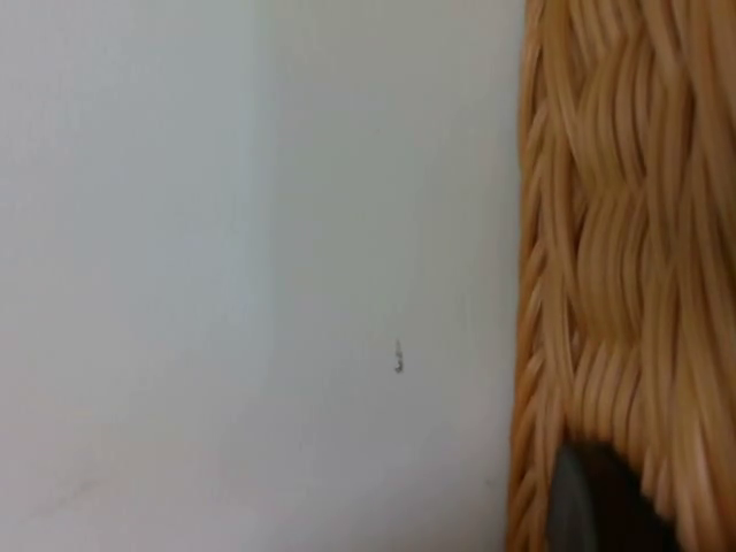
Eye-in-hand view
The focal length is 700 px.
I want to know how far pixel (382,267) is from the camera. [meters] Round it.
0.14 m

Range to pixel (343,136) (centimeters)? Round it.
14 cm

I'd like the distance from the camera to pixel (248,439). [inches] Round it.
5 in

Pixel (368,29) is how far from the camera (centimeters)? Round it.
14 cm

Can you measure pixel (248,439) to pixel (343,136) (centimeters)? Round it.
6 cm

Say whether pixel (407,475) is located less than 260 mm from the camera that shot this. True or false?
True

